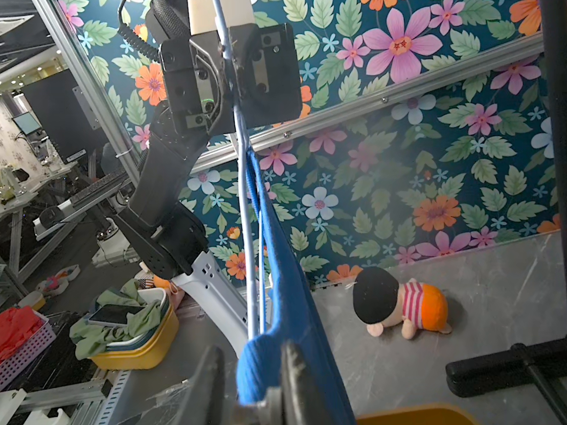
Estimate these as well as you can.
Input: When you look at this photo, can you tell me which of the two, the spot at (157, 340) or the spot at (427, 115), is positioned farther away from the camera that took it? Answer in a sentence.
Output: The spot at (157, 340) is the more distant one.
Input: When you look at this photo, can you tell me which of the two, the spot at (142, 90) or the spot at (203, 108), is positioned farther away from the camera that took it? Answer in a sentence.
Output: The spot at (142, 90) is the more distant one.
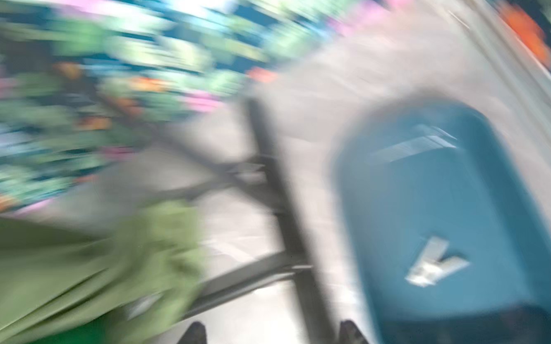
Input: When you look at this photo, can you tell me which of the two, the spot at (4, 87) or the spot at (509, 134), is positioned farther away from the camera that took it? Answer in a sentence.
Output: The spot at (4, 87) is the more distant one.
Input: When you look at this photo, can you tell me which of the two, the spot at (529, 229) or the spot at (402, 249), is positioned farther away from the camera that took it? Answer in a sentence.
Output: The spot at (402, 249) is the more distant one.
